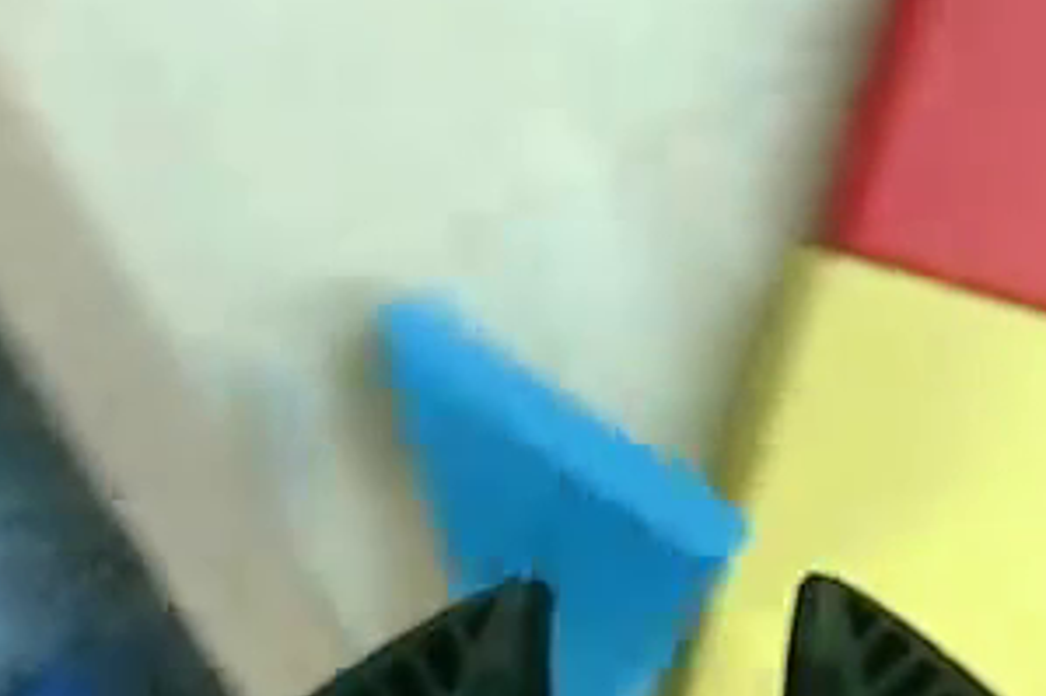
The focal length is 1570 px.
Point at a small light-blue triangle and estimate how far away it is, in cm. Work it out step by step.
Position in the image: (533, 487)
Endpoints: (452, 575), (693, 472)
Apparent size = sqrt((693 - 452)^2 + (575 - 472)^2) = 262 px
True size: about 2.3 cm
Depth = focal length * true size / apparent size = 1570 * 2.3 / 262 = 13.8 cm
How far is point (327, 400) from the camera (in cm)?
13.2
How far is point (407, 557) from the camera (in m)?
0.135
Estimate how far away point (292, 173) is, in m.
0.130
